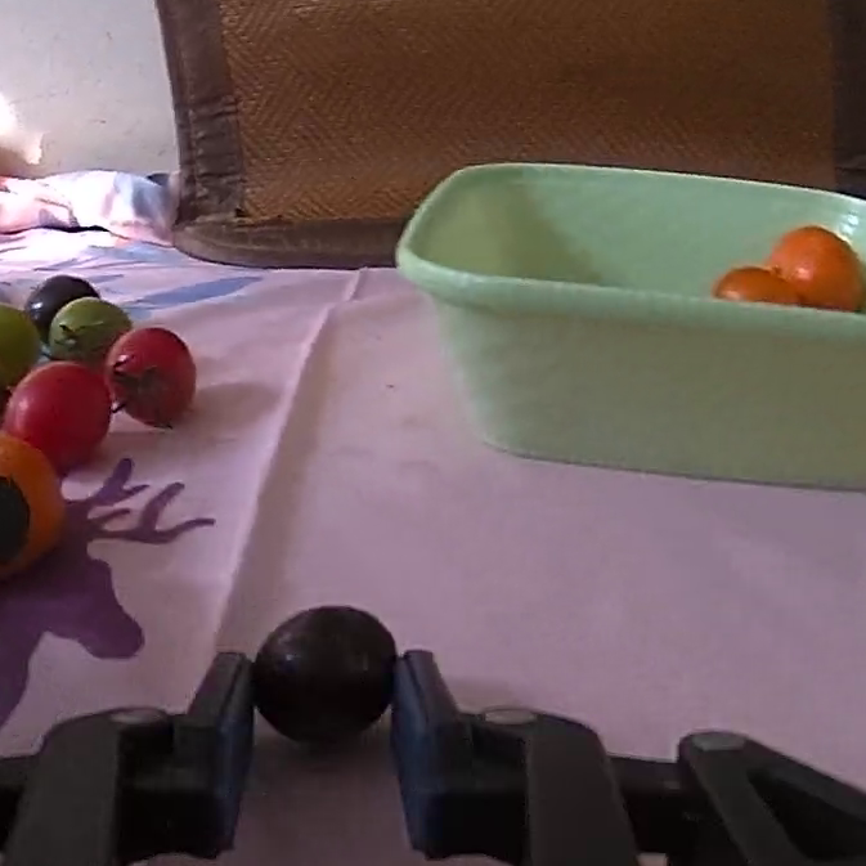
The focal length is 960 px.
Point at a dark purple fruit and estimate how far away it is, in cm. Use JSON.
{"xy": [322, 673], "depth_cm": 13.7}
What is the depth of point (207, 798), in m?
0.093
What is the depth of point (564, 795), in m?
0.080
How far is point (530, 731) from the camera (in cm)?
9.6
